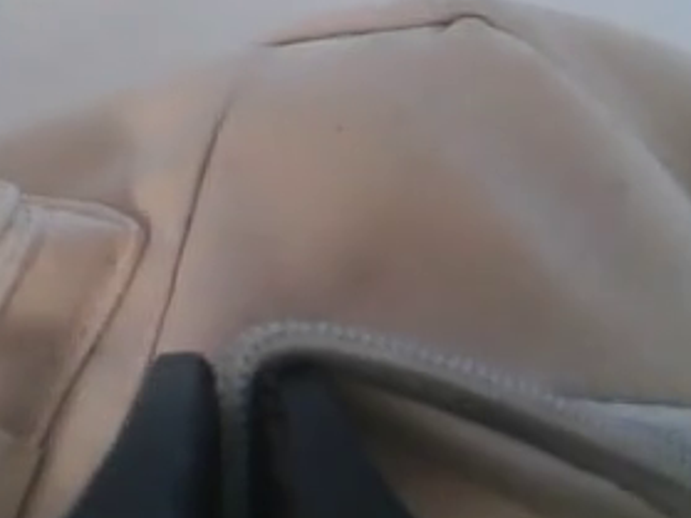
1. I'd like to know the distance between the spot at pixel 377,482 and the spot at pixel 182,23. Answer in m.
0.294
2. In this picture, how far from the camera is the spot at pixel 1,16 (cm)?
34.7
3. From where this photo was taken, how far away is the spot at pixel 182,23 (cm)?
36.9
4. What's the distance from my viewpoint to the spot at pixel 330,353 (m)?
0.125
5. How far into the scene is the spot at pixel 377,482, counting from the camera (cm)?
9.5
